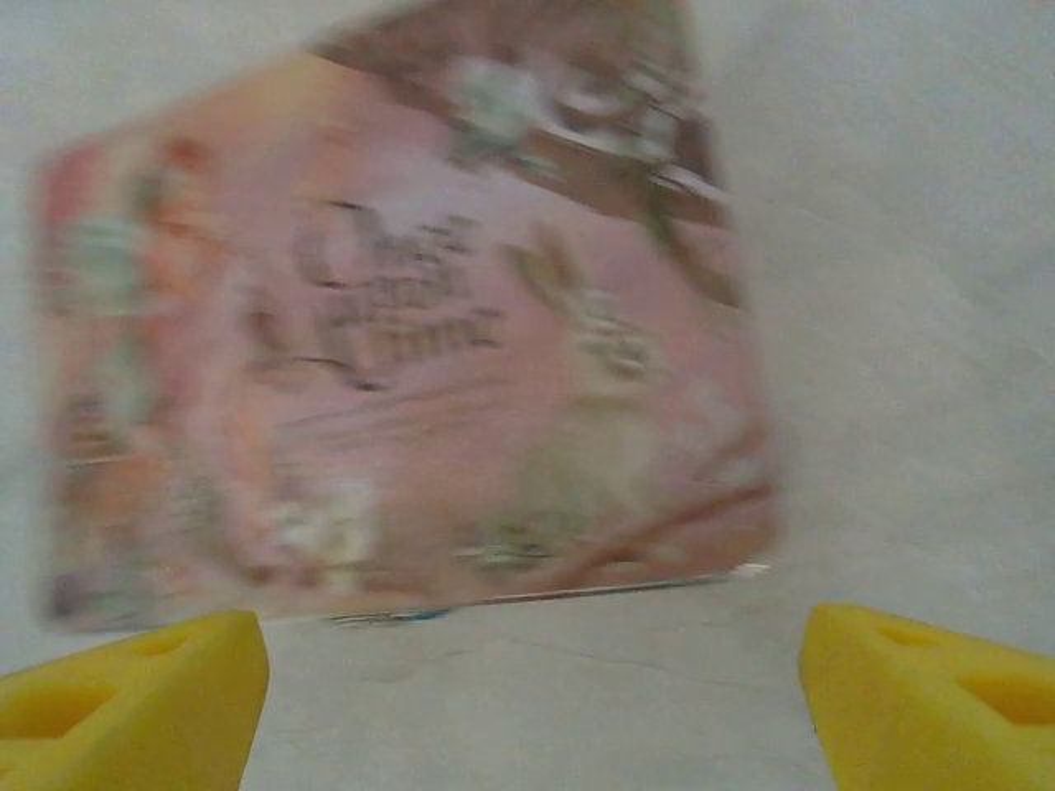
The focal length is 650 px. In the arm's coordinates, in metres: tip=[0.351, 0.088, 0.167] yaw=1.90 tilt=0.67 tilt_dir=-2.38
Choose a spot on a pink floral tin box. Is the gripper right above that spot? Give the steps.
Pink floral tin box: pixel (398, 333)
Going straight down, the gripper lands at: (620, 576)
Offset right in the image ≈ -0.062 m
Offset up in the image ≈ 0.067 m
Image right, in the arm's axes = (cos(yaw), sin(yaw)) = (cos(1.90), sin(1.90)) = (-0.323, 0.946)
Image up, in the arm's axes = (-sin(yaw), cos(yaw)) = (-0.946, -0.323)
Move = offset right × image right + offset up × image up = -0.062 × (-0.323, 0.946) + 0.067 × (-0.946, -0.323) = (-0.043, -0.080) m
Target = tip + move = (0.351, 0.088) + (-0.043, -0.080) = (0.308, 0.008) m
Distance to move = √((-0.043)² + (-0.080)²) = 0.091 m
Lined up (within 0.02 m)? 0.091 ≥ 0.02, so no
